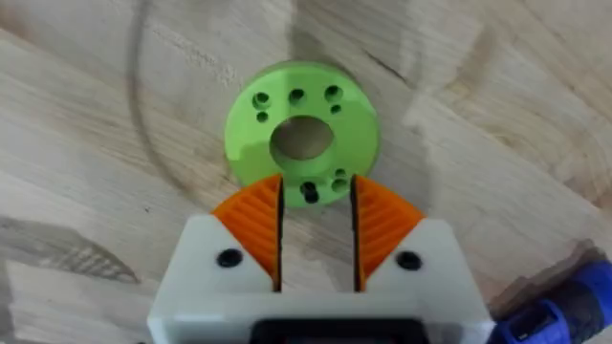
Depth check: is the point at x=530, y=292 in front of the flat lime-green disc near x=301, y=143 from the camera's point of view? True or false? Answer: false
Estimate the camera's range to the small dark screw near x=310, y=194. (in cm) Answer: around 21.3 centimetres
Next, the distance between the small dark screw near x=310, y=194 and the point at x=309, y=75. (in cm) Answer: around 7.2 centimetres
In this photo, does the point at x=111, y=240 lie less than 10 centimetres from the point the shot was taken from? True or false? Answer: false
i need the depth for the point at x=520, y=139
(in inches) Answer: around 8.7 inches
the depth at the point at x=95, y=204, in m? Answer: around 0.236 metres
